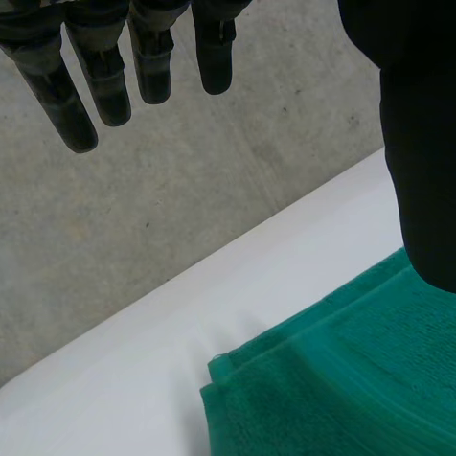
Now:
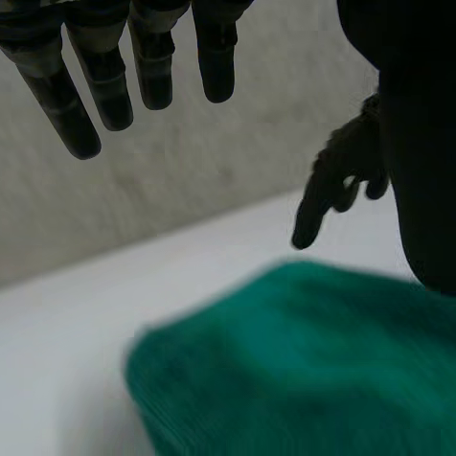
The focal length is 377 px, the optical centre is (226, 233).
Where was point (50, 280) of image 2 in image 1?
[222, 252]
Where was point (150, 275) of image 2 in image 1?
[321, 223]
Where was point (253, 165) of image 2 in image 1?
[377, 104]
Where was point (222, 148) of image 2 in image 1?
[343, 95]
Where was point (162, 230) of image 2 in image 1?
[304, 189]
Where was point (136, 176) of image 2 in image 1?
[271, 143]
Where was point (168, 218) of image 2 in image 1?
[307, 176]
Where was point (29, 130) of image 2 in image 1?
[174, 125]
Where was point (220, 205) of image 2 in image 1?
[353, 152]
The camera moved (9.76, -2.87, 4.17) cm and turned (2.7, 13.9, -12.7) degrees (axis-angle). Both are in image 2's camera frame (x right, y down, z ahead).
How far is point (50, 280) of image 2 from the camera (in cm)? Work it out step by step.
In image 1: (222, 252)
Lens distortion: small
Without the rotation = (222, 252) rotated by (-2.7, -13.9, 12.7) degrees = (123, 259)
Disparity in x = 123 - 50 = 73 px
Pixels from centre = 123 - 226 = -103 px
Depth = (focal length * move right - pixels from centre * move ahead) / disparity = (377 * 9.76 - (-103) * 4.17) / 73 = (3679.52 - (-429.51)) / 73 = 4109.03 / 73 = 56.3 cm
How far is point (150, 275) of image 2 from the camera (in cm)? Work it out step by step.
In image 1: (321, 223)
Lens distortion: small
Without the rotation = (321, 223) rotated by (-2.7, -13.9, 12.7) degrees = (226, 251)
Disparity in x = 226 - 150 = 76 px
Pixels from centre = 226 - 226 = 0 px
Depth = (focal length * move right - pixels from centre * move ahead) / disparity = (377 * 9.76 - 0 * 4.17) / 76 = (3679.52 - 0) / 76 = 3679.52 / 76 = 48.4 cm
